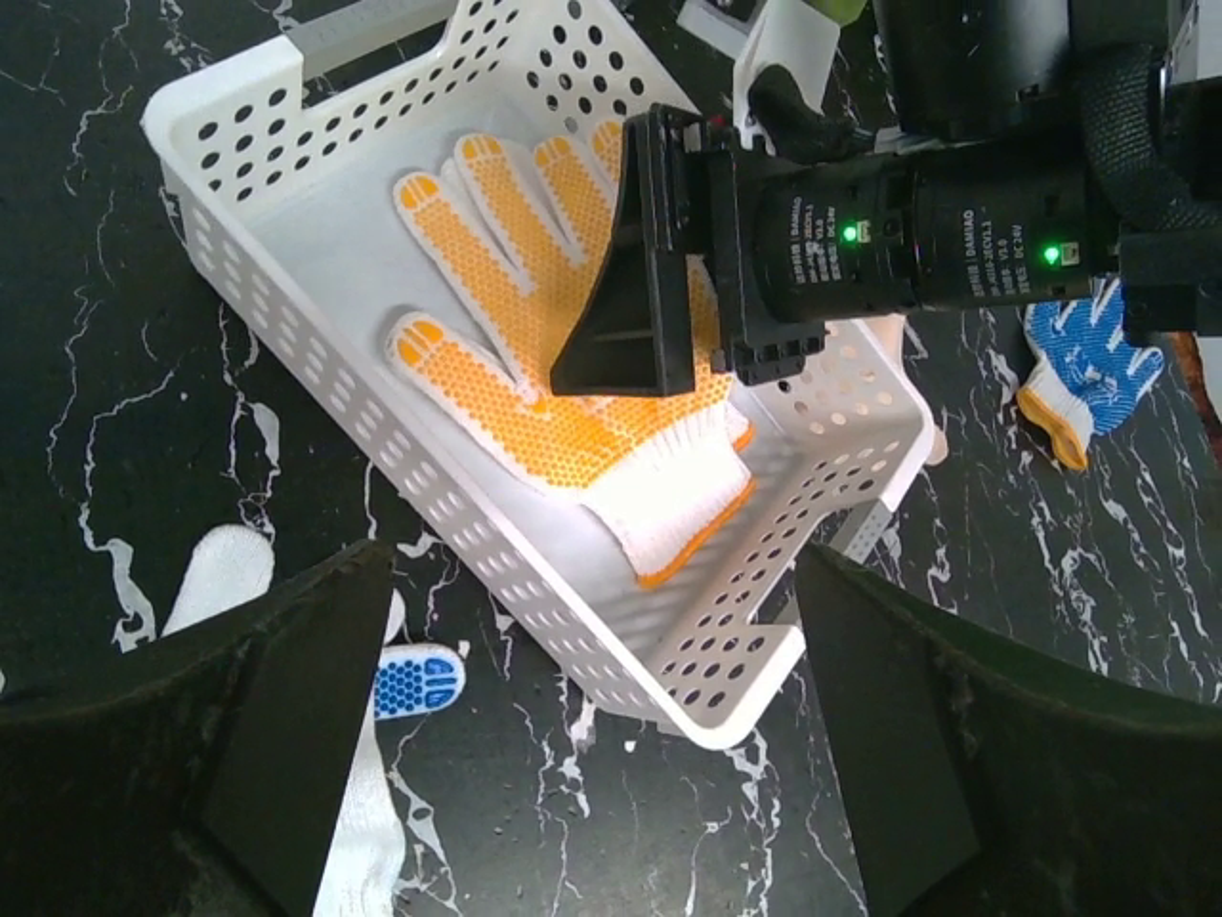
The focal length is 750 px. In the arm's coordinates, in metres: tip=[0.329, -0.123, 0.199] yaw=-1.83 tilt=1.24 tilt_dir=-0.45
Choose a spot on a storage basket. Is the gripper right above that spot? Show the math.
Storage basket: pixel (281, 182)
Going straight down, the gripper lands at: (384, 635)
Offset right in the picture ≈ -0.065 m
Offset up in the picture ≈ 0.182 m
Picture right, in the arm's axes = (cos(yaw), sin(yaw)) = (cos(-1.83), sin(-1.83)) = (-0.256, -0.967)
Picture up, in the arm's axes = (-sin(yaw), cos(yaw)) = (0.967, -0.256)
Move = offset right × picture right + offset up × picture up = -0.065 × (-0.256, -0.967) + 0.182 × (0.967, -0.256) = (0.193, 0.016) m
Goal = tip + move = (0.329, -0.123) + (0.193, 0.016) = (0.522, -0.107) m
Length of the move = √(0.193² + 0.016²) = 0.194 m
Lined up (within 0.02 m)? 0.194 ≥ 0.02, so no
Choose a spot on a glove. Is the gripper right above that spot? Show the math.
Glove: pixel (652, 467)
Going straight down, the gripper lands at: (384, 635)
Offset right in the picture ≈ 0.112 m
Offset up in the picture ≈ 0.080 m
Picture right, in the arm's axes = (cos(yaw), sin(yaw)) = (cos(-1.83), sin(-1.83)) = (-0.256, -0.967)
Picture up, in the arm's axes = (-sin(yaw), cos(yaw)) = (0.967, -0.256)
Move = offset right × picture right + offset up × picture up = 0.112 × (-0.256, -0.967) + 0.080 × (0.967, -0.256) = (0.049, -0.129) m
Goal = tip + move = (0.329, -0.123) + (0.049, -0.129) = (0.378, -0.252) m
Length of the move = √(0.049² + (-0.129)²) = 0.138 m
Lined up (within 0.02 m)? 0.138 ≥ 0.02, so no
